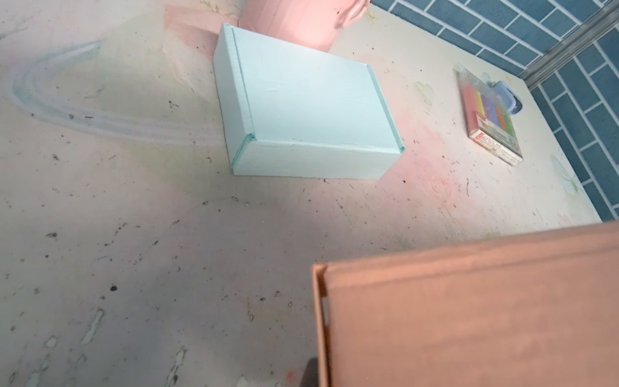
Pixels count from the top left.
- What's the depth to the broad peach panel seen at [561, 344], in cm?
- About 6.5 centimetres.
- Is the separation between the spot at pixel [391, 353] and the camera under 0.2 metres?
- Yes.
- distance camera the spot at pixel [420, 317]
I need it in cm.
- About 6.8 centimetres.
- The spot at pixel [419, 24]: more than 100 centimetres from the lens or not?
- No.
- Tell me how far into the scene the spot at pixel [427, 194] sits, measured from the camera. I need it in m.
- About 0.360 metres.
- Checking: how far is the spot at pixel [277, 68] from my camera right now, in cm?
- About 26.7 centimetres.
